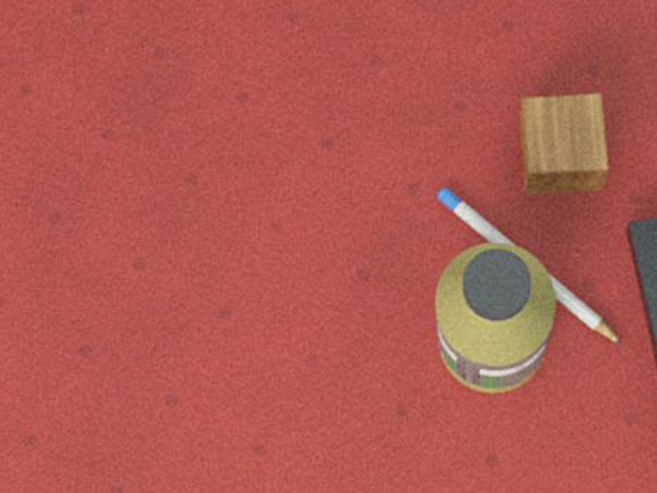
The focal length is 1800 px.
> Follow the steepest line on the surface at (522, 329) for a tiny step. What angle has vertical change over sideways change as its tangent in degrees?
61
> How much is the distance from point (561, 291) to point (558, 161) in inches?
2.7
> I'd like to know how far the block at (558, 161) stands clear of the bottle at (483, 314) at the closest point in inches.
2.0
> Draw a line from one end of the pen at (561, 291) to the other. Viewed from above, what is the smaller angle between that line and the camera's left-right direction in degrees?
42
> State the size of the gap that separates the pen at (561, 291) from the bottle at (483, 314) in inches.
0.4
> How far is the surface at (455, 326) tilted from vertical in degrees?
29
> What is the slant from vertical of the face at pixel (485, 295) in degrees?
90
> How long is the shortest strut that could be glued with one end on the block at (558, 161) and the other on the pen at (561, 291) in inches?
1.0
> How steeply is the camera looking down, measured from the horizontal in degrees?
76
